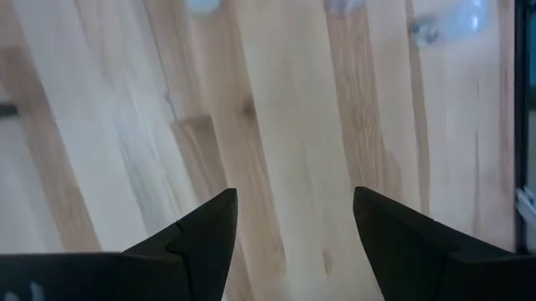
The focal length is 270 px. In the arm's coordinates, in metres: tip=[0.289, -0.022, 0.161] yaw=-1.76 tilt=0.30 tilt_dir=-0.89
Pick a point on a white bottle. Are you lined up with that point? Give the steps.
White bottle: pixel (444, 28)
Going straight down, the gripper lands at: (248, 152)
Gap right in the picture ≈ 0.219 m
Gap up in the picture ≈ 0.135 m
Picture right, in the arm's axes = (cos(yaw), sin(yaw)) = (cos(-1.76), sin(-1.76)) = (-0.188, -0.982)
Picture up, in the arm's axes = (-sin(yaw), cos(yaw)) = (0.982, -0.188)
Move = gap right × picture right + gap up × picture up = 0.219 × (-0.188, -0.982) + 0.135 × (0.982, -0.188) = (0.091, -0.240) m
New position = tip + move = (0.289, -0.022) + (0.091, -0.240) = (0.380, -0.262) m
Distance to move = √(0.091² + (-0.240)²) = 0.257 m
Lined up (within 0.02 m)? 0.257 ≥ 0.02, so no
